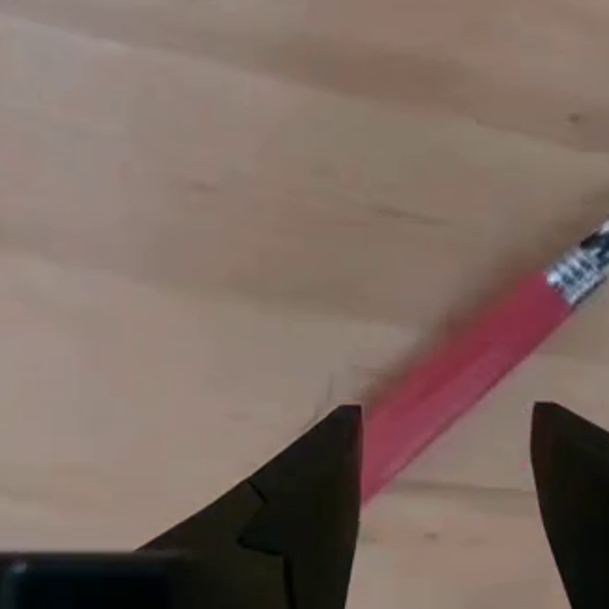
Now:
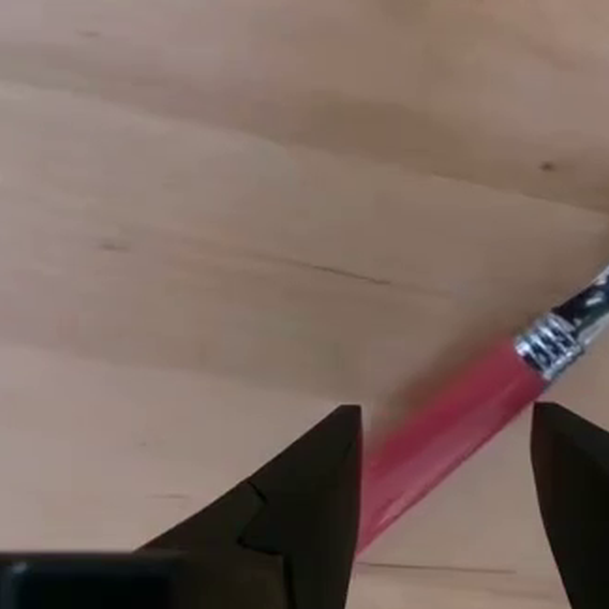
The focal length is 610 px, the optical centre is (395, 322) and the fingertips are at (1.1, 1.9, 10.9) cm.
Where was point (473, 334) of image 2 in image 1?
[506, 265]
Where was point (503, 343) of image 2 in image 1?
[534, 273]
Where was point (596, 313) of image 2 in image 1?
out of view
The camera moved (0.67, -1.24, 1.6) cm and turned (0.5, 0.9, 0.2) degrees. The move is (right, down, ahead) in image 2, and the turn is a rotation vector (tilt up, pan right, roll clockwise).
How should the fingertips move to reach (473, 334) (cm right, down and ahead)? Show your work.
Match in image 1: (506, 265)
Lens distortion: small
Corrected for the turn = (506, 265) rotated by (-0.5, -0.9, -0.2) degrees = (496, 270)
Shift in y = 270 − 334 = -64 px
Pixels from centre = 270 − 322 = -52 px
Depth = (focal length × move down − pixels from centre × move ahead) / shift = (610 × (-1.24) − (-52) × 1.6) / (-64) = (-756.4 − (-83.2)) / (-64) = -673.2 / (-64) = 10.5 cm
Right of the camera = (x − centre x) × depth / focal length = (473 − 395) × 10.5 / 610 = 1.3 cm
Down from the camera = (y − centre y) × depth / focal length = (334 − 322) × 10.5 / 610 = 0.2 cm
From the fingertips = (right, down, depth) − fingertips = (1.3, 0.2, 10.5) − (1.1, 1.9, 10.9) = (0.2, -1.7, -0.4) cm
Between the fingers? maybe
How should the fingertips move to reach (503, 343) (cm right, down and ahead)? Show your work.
Match in image 1: (534, 273)
Lens distortion: small
Corrected for the turn = (534, 273) rotated by (-0.5, -0.9, -0.2) degrees = (524, 278)
Shift in y = 278 − 343 = -65 px
Pixels from centre = 278 − 322 = -44 px
Depth = (focal length × move down − pixels from centre × move ahead) / shift = (610 × (-1.24) − (-44) × 1.6) / (-65) = (-756.4 − (-70.4)) / (-65) = -686 / (-65) = 10.6 cm
Right of the camera = (x − centre x) × depth / focal length = (503 − 395) × 10.6 / 610 = 1.9 cm
Down from the camera = (y − centre y) × depth / focal length = (343 − 322) × 10.6 / 610 = 0.4 cm
From the fingertips = (right, down, depth) − fingertips = (1.9, 0.4, 10.6) − (1.1, 1.9, 10.9) = (0.8, -1.5, -0.3) cm
Between the fingers? maybe
